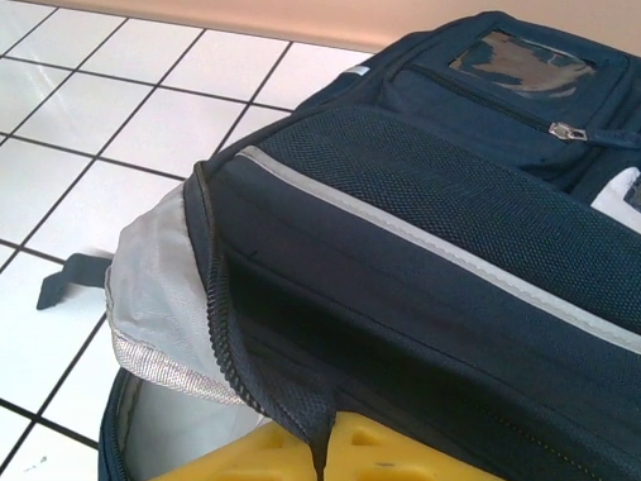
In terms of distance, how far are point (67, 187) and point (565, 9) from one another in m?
0.436

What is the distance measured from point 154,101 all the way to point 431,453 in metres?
0.454

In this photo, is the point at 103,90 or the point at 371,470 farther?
the point at 103,90

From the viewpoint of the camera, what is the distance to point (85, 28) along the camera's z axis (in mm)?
550

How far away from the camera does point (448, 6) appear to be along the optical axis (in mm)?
454

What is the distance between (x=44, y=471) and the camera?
0.270 meters

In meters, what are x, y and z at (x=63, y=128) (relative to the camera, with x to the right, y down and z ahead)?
(-0.233, -0.101, 0.450)

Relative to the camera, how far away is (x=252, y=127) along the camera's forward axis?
1.411 feet

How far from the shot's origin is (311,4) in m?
0.501

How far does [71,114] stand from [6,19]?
22.5cm

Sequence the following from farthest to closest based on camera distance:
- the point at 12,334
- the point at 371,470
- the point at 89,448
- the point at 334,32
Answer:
the point at 334,32 → the point at 12,334 → the point at 89,448 → the point at 371,470

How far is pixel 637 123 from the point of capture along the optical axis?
0.287 m

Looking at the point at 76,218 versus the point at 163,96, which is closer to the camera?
the point at 76,218

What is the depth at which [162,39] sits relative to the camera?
523 mm

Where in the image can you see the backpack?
(476, 242)

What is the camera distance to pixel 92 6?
23.28 inches

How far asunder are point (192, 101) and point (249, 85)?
54 mm

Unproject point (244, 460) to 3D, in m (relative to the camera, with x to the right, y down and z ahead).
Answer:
(-0.011, 0.032, 0.072)
